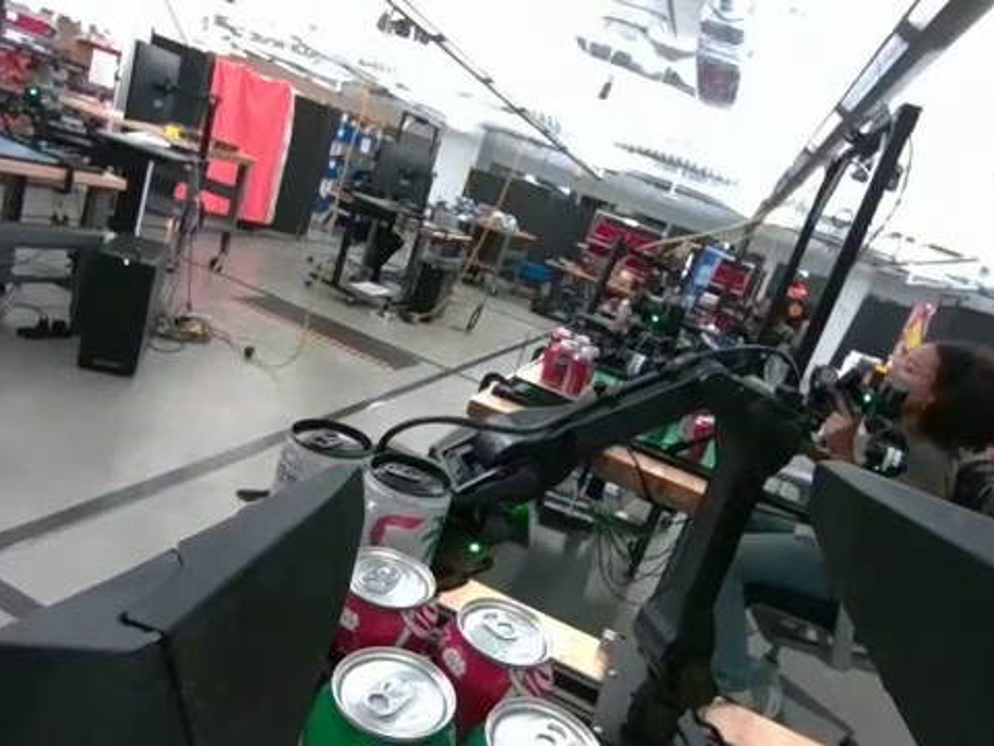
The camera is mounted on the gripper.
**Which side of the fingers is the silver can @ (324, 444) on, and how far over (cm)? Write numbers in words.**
Fourteen centimetres left

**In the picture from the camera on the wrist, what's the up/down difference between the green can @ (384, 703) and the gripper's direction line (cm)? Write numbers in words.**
Seventeen centimetres down

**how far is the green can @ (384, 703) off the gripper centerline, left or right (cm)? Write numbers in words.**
Seven centimetres left

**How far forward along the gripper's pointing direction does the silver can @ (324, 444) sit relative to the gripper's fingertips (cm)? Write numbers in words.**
Twenty-nine centimetres

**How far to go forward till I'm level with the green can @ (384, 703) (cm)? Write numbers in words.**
Twelve centimetres

